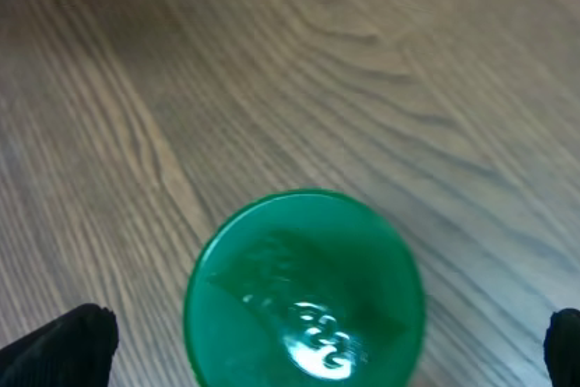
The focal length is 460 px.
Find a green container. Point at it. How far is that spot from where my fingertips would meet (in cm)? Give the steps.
Where the fingertips would meet: pixel (339, 331), depth ~ 9.5 cm
Green container: pixel (305, 319), depth ~ 11.8 cm
Ahead = object depth - fingertip depth = 11.8 - 9.5 = 2.3 cm
Right of the fingertips ~ -0.9 cm
Down from the fingertips ~ 0.5 cm
Total distance = sqrt(ahead**2 + right**2 + down**2) = sqrt(2.3**2 + (-0.9)**2 + 0.5**2) = 2.5 cm
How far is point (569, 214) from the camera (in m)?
0.20
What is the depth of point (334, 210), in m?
0.13
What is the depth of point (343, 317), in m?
0.12
